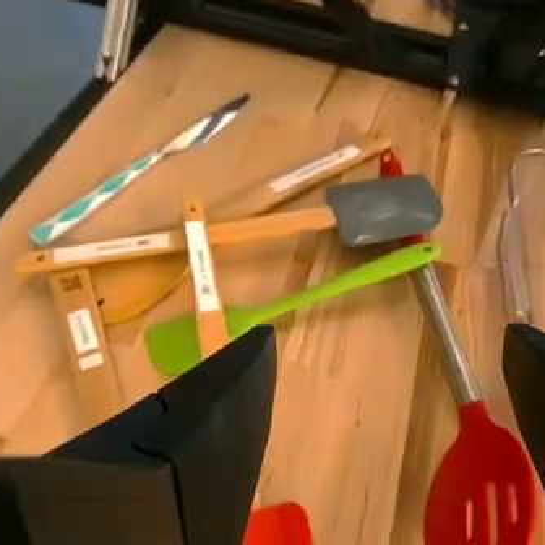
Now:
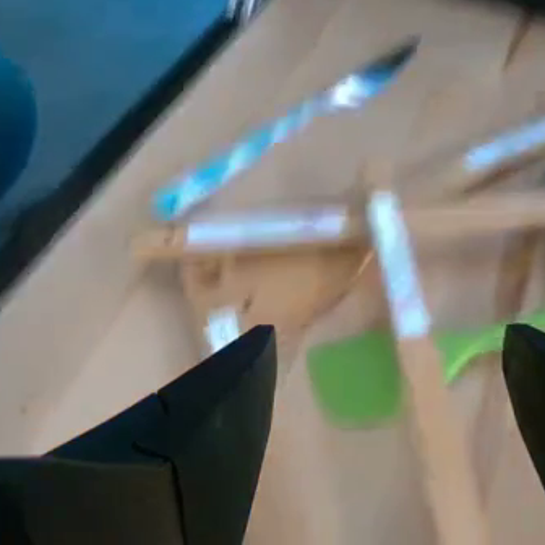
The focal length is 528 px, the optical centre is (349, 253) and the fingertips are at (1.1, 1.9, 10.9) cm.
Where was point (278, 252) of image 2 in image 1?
[122, 262]
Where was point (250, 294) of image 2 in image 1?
[102, 294]
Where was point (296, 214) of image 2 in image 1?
[135, 234]
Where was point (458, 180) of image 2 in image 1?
[263, 201]
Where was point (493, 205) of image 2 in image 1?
[280, 218]
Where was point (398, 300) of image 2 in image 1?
[199, 289]
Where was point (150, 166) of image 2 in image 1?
[33, 202]
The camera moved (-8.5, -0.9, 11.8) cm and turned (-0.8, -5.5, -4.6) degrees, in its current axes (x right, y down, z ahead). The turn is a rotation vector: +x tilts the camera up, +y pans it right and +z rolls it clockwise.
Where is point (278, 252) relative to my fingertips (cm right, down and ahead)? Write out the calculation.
Same point in image 1: (122, 262)
Lens distortion: small
Corrected for the turn = (122, 262) rotated by (0.8, 5.5, 4.6) degrees = (180, 239)
Disparity in x = 180 - 278 = -98 px
Pixels from centre = 180 - 349 = -169 px
Depth = (focal length · move right - pixels from centre · move ahead) / disparity = (528 · (-8.5) - (-169) · 11.8) / (-98) = (-4488 - (-1994.2)) / (-98) = -2493.8 / (-98) = 25.4 cm
Right of the camera = (x - centre x) · depth / focal length = (278 - 349) · 25.4 / 528 = -3.4 cm
Down from the camera = (y - centre y) · depth / focal length = (252 - 253) · 25.4 / 528 = 0.0 cm
Offset = (right, down, depth) - fingertips = (-3.4, 0.0, 25.4) - (1.1, 1.9, 10.9) = (-4.5, -1.9, 14.5) cm
If I closed now, would that point be between the fingertips? no
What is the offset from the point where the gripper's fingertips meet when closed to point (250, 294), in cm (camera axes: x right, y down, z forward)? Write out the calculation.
Same point in image 1: (102, 294)
Lens distortion: small
Corrected for the turn = (102, 294) rotated by (0.8, 5.5, 4.6) degrees = (159, 268)
Disparity in x = 159 - 250 = -91 px
Pixels from centre = 159 - 349 = -190 px
Depth = (focal length · move right - pixels from centre · move ahead) / disparity = (528 · (-8.5) - (-190) · 11.8) / (-91) = (-4488 - (-2242)) / (-91) = -2246 / (-91) = 24.7 cm
Right of the camera = (x - centre x) · depth / focal length = (250 - 349) · 24.7 / 528 = -4.6 cm
Down from the camera = (y - centre y) · depth / focal length = (294 - 253) · 24.7 / 528 = 1.9 cm
Offset = (right, down, depth) - fingertips = (-4.6, 1.9, 24.7) - (1.1, 1.9, 10.9) = (-5.7, 0.0, 13.8) cm
If I closed now, would that point be between the fingertips? no
